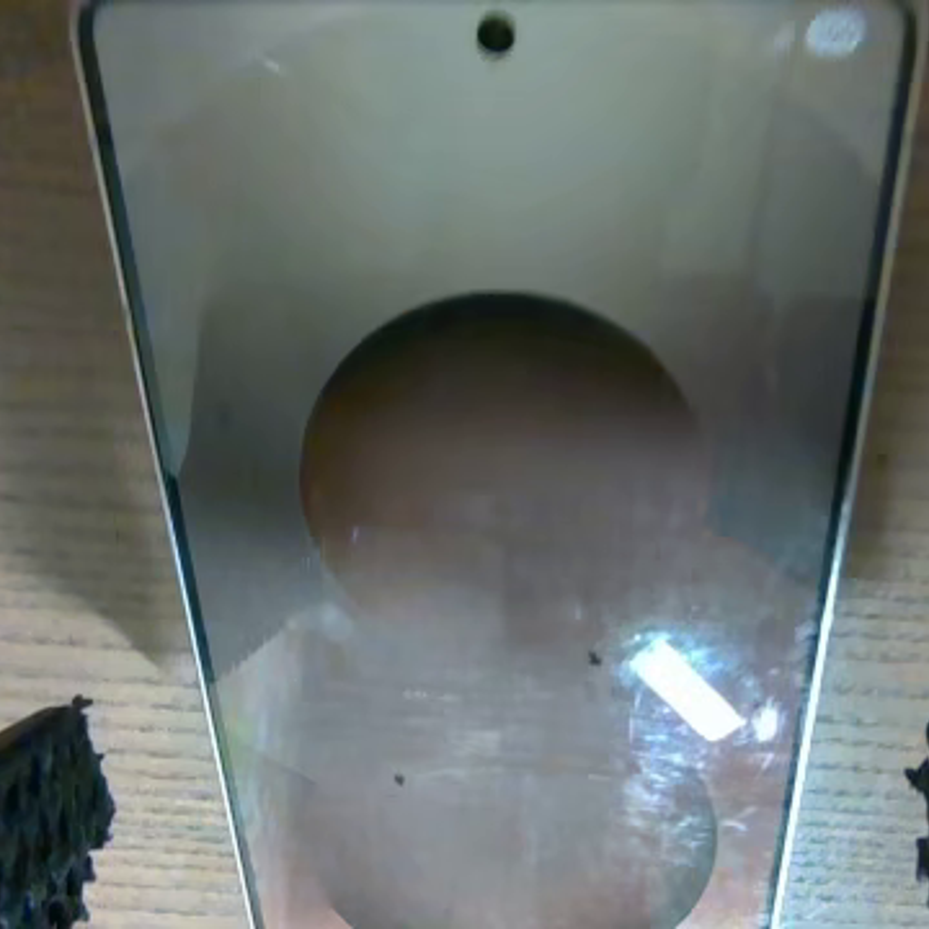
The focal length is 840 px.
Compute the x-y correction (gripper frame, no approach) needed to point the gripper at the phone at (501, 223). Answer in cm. Left: 0.2 cm and up: 5.6 cm.
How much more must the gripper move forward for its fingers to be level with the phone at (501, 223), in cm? Approx. 2.1 cm.
